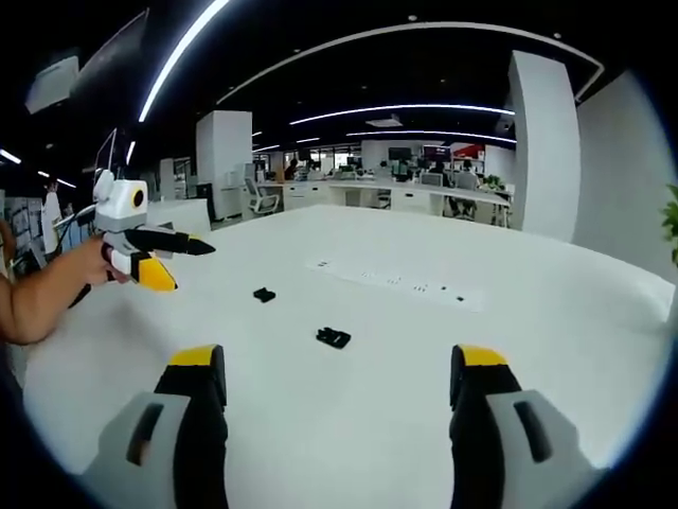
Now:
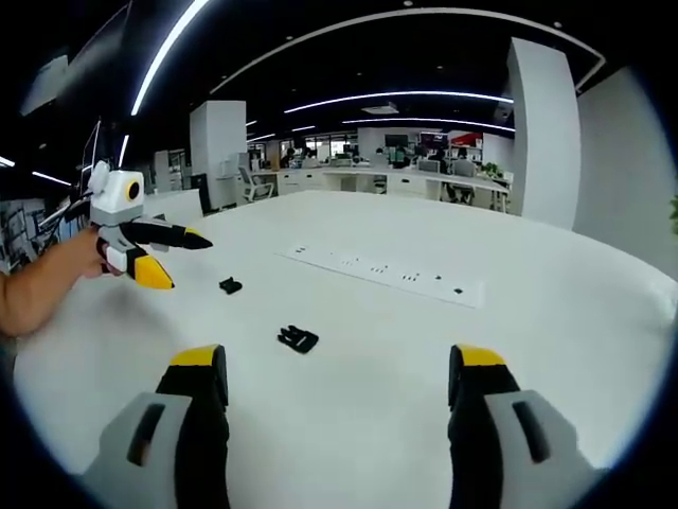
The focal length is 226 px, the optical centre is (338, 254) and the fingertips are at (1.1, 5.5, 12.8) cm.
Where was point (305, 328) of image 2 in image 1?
[336, 330]
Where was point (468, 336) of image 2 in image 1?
[471, 339]
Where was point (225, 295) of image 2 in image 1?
[258, 303]
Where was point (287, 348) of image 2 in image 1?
[313, 348]
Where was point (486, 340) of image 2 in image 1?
[488, 342]
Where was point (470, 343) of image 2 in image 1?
[472, 343]
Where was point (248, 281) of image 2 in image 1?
[280, 291]
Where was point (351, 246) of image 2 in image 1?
[363, 258]
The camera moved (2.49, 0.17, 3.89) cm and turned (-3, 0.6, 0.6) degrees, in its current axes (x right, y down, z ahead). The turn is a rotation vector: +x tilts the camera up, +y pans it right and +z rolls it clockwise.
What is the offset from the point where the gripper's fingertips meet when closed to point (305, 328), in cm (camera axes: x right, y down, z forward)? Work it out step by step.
Same point in image 1: (336, 330)
Lens distortion: too large to triangulate
Depth ≈ 18.9 cm
Right of the camera ≈ -2.9 cm
Down from the camera ≈ 6.5 cm
Offset = (right, down, depth) - fingertips = (-2.9, 6.5, 18.9) - (1.1, 5.5, 12.8) = (-4.0, 1.0, 6.1) cm
Between the fingers? no
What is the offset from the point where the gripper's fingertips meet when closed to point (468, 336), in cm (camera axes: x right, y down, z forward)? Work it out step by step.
Same point in image 1: (471, 339)
Lens distortion: too large to triangulate
Depth ≈ 16.3 cm
Right of the camera ≈ 11.4 cm
Down from the camera ≈ 7.2 cm
Offset = (right, down, depth) - fingertips = (11.4, 7.2, 16.3) - (1.1, 5.5, 12.8) = (10.3, 1.7, 3.5) cm
Between the fingers? no
